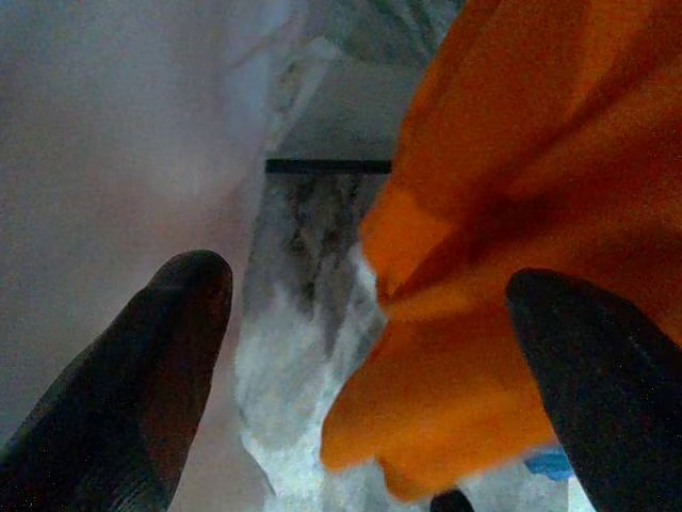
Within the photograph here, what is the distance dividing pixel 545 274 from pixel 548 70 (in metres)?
0.06

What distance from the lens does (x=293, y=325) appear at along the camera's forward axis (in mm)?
658

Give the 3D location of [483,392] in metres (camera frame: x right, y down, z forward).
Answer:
(0.039, 0.037, 0.117)

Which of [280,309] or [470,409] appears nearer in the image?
[470,409]

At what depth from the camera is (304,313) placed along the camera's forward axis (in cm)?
65.7

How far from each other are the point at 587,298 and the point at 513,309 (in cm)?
1.9

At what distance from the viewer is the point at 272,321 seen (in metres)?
0.65

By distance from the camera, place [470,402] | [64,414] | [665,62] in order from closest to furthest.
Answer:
[64,414] < [665,62] < [470,402]

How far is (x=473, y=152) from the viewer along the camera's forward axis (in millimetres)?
139

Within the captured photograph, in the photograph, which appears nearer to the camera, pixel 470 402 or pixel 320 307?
pixel 470 402

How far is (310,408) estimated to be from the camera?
63.3 centimetres

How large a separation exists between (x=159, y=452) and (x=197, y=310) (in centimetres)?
2.5

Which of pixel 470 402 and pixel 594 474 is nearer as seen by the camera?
pixel 594 474

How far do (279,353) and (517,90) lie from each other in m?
0.59

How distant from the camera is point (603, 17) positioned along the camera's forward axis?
3.83 inches

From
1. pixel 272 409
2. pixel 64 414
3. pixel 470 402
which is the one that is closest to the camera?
pixel 64 414

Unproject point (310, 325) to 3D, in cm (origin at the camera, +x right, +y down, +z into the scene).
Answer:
(-4.9, 10.7, 66.1)

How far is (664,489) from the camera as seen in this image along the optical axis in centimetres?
6.1

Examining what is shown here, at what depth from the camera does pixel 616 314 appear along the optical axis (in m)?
0.07

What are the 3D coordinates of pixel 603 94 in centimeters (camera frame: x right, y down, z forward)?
(6.3, -3.9, 10.2)

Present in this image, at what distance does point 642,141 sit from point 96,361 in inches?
4.61

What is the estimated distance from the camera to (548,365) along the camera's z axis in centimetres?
8.4

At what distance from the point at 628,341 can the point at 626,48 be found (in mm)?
70
